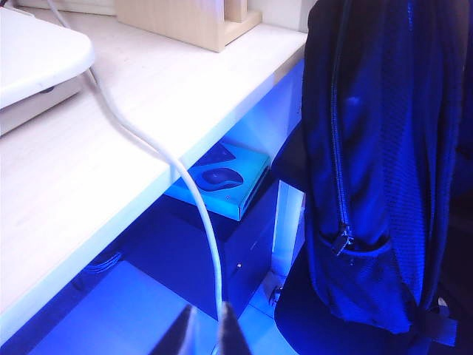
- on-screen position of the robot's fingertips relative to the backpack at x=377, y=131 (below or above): Below.
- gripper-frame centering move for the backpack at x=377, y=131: Right: 11.9 cm; down: 2.2 cm.
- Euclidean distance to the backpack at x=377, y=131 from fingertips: 23.5 cm.
